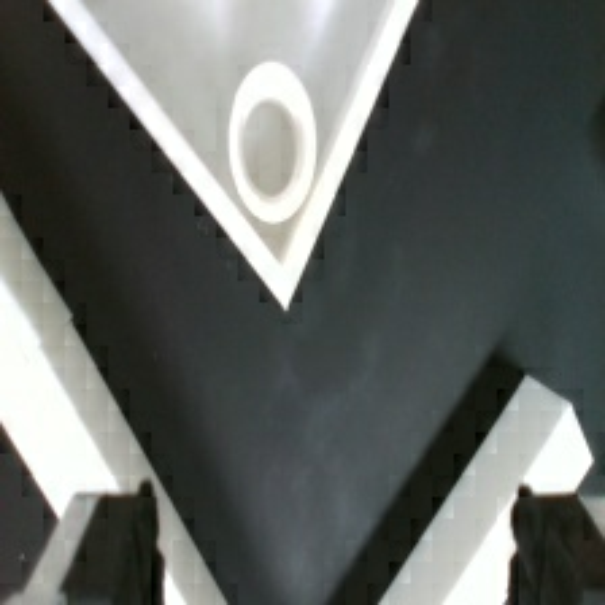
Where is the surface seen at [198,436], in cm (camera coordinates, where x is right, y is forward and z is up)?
(-4.7, 18.7, -3.4)

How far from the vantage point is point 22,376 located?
147mm

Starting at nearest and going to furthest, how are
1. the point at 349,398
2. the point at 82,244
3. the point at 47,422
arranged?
the point at 47,422 < the point at 82,244 < the point at 349,398

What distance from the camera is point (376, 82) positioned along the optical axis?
15.8 cm

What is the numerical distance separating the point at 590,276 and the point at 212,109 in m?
0.191

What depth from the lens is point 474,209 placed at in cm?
20.2

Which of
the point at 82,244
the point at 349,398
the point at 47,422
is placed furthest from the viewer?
the point at 349,398

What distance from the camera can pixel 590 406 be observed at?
223mm

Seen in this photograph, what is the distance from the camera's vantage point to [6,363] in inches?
5.73

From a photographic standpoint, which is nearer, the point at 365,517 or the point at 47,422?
the point at 47,422

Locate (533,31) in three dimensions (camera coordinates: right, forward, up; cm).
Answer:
(10.6, 20.1, 7.0)

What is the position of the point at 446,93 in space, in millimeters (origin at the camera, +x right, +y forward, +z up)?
(64, 195, 53)

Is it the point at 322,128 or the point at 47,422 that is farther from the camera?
the point at 322,128

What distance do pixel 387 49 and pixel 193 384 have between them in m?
0.111

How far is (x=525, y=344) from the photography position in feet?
0.697

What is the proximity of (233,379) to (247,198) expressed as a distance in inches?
2.13

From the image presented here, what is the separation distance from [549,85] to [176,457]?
19.9 cm

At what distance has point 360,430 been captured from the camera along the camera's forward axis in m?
0.200

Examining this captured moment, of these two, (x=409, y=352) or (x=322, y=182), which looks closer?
(x=322, y=182)

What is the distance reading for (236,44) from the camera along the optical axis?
0.174m

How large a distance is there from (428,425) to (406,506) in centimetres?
2.5

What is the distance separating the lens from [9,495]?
17.6cm

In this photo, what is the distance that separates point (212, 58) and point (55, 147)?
0.212ft
